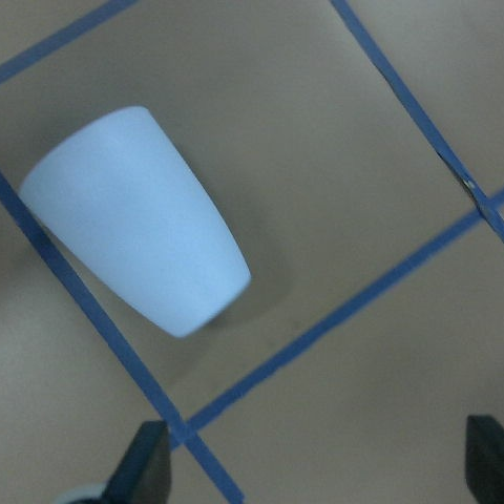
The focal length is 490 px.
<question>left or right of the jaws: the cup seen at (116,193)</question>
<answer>left</answer>
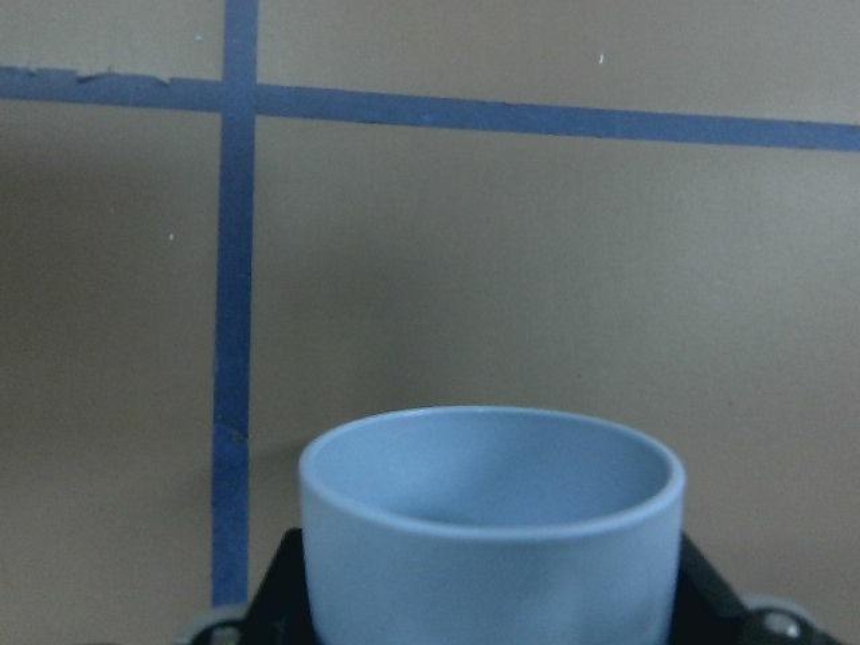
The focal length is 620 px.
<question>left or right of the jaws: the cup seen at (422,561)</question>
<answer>left</answer>
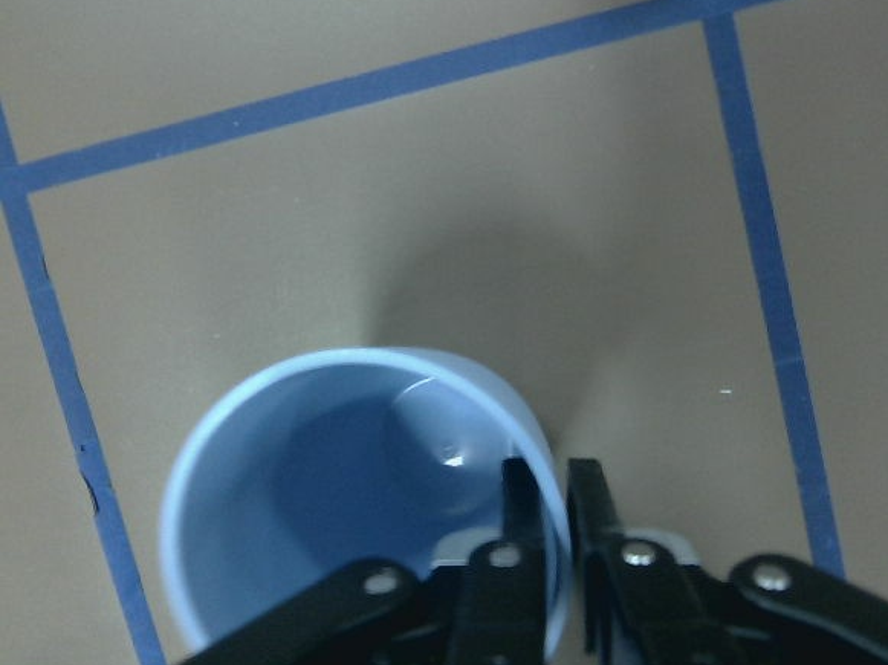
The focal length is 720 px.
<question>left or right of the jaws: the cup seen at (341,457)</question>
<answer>left</answer>
